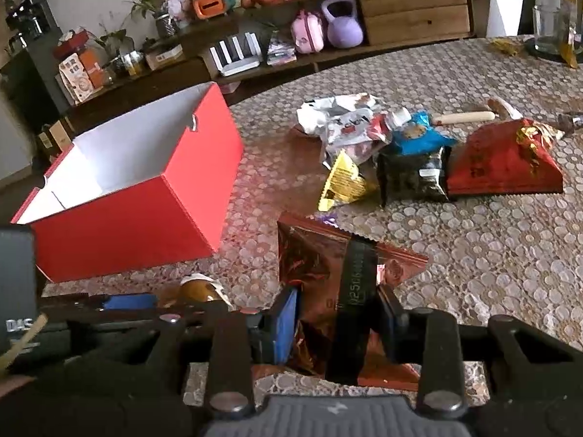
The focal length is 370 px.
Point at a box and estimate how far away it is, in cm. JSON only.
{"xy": [140, 190], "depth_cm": 29.2}
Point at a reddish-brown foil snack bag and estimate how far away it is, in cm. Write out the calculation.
Position in the image: (335, 268)
Edges: (341, 383), (353, 234)
Size in the image = √((353 − 341)² + (383 − 234)²) = 149 px
True size ≈ 5.8 cm
Depth = focal length × true size / size in the image = 370 × 5.8 / 149 = 14.4 cm
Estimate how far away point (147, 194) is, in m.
0.296
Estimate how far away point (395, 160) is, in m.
0.347
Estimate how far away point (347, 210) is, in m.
0.362
